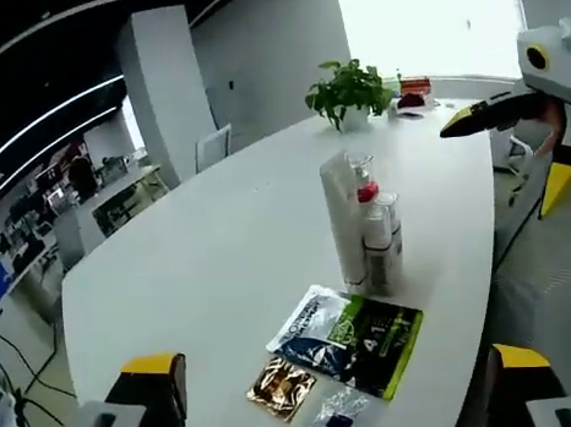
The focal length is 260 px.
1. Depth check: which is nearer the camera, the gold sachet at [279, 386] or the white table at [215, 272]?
The gold sachet
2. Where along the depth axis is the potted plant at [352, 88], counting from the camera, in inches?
38.3 in
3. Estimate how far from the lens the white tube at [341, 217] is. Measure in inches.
9.9 in
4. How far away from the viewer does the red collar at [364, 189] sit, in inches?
11.5 in
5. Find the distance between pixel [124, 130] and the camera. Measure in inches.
180.0 in
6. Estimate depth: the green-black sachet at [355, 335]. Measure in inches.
10.3 in
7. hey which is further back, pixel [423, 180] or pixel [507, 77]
Pixel [507, 77]
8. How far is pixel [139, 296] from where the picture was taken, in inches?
18.6 in
